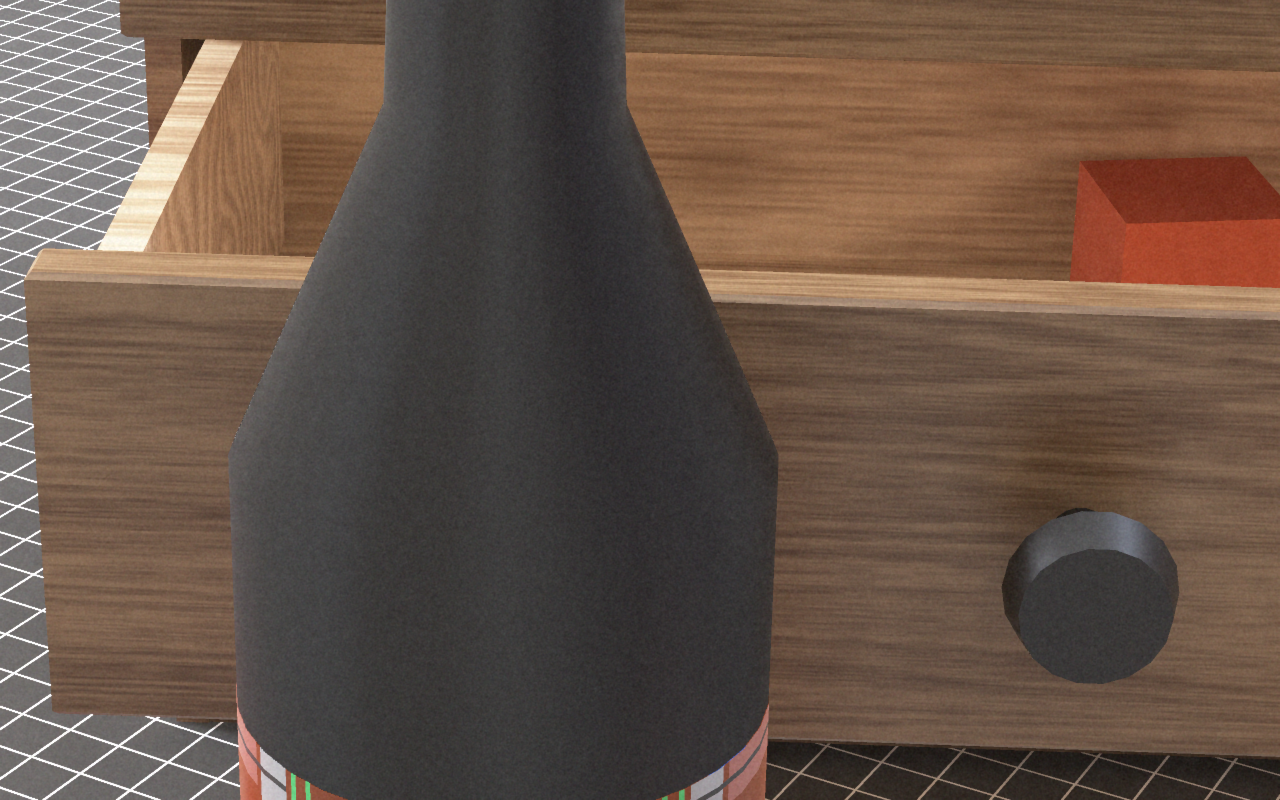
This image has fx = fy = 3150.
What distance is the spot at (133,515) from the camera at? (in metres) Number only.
0.519
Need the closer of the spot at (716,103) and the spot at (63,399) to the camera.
spot at (63,399)
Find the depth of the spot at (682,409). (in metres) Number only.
0.411
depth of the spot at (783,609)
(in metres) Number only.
0.522
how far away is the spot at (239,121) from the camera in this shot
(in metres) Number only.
0.655
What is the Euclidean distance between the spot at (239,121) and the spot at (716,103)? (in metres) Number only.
0.116
